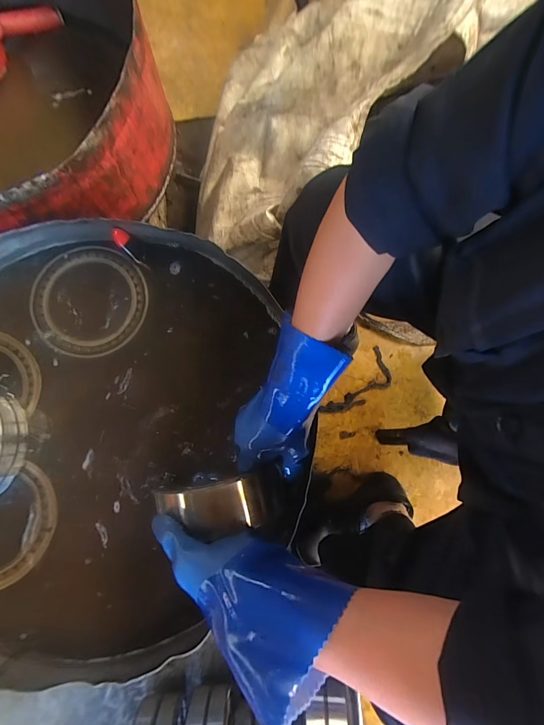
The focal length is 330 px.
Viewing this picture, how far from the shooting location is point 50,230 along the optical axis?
47.5 centimetres

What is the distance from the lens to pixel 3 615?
1.344 ft

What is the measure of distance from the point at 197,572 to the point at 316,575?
0.115 m

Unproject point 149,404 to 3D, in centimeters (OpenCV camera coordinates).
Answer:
(-16.9, 5.8, 46.1)

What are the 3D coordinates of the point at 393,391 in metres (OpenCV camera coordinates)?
(0.287, 0.068, 0.788)

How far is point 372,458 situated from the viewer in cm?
76.1

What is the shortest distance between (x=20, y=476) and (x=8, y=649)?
0.197m

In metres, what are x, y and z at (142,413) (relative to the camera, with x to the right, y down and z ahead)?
(-0.178, 0.070, 0.459)

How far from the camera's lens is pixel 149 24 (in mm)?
1013

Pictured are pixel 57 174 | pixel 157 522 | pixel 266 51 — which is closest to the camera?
pixel 157 522

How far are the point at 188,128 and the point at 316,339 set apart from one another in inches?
34.65

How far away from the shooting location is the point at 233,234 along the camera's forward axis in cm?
64.3

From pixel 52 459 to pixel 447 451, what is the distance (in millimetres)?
603

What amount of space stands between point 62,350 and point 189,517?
30.7 cm

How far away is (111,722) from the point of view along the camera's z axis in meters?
0.553

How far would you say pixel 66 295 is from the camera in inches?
19.45

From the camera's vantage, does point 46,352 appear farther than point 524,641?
Yes

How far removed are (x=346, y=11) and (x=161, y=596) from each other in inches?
35.30

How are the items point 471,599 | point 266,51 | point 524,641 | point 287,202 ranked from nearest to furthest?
point 524,641 → point 471,599 → point 287,202 → point 266,51

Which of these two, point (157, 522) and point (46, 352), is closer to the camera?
point (157, 522)

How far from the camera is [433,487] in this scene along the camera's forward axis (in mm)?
750

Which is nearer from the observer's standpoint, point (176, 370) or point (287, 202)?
point (176, 370)

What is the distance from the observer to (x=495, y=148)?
0.617ft
